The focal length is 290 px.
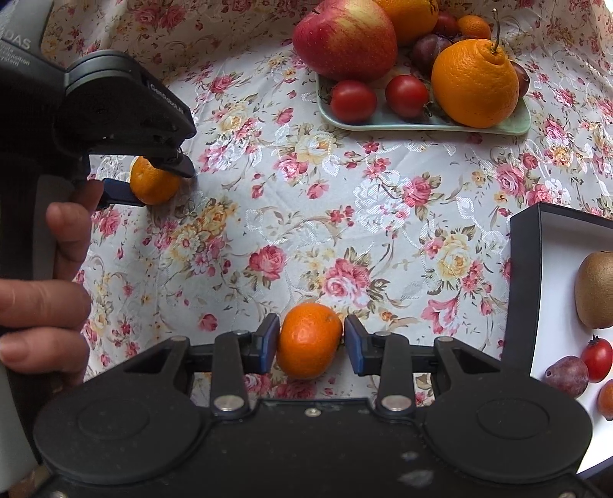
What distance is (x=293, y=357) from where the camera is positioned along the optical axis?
4.80 inches

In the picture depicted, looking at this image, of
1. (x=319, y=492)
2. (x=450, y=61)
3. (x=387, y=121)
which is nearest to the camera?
(x=319, y=492)

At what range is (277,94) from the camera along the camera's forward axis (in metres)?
0.216

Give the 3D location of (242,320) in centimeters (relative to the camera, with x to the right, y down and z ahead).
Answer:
(-4.9, 4.7, 18.6)

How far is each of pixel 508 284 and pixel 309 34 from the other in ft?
0.728

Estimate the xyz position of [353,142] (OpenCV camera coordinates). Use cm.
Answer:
(2.9, -8.1, 20.1)

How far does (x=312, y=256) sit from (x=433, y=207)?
0.090m

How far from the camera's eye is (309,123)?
0.208m

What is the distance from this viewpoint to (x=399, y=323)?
17.4 cm

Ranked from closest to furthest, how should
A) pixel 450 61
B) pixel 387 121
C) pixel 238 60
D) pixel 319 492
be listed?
pixel 319 492 → pixel 450 61 → pixel 387 121 → pixel 238 60

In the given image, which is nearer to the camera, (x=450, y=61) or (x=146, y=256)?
(x=450, y=61)

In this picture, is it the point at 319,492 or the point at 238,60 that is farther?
the point at 238,60

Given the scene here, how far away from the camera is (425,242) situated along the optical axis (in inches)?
7.10

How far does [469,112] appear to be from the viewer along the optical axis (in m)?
0.162

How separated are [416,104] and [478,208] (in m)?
0.087

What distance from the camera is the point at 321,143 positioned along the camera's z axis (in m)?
0.203

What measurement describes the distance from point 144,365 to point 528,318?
18.9cm

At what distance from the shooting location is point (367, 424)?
0.166 ft

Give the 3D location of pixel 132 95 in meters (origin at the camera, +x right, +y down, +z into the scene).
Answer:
(-0.077, -0.065, 0.088)

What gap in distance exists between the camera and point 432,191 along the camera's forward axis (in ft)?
0.609

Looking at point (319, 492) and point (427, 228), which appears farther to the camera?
point (427, 228)

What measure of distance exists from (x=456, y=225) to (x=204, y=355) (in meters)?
0.172

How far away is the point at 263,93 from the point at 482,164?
190 mm
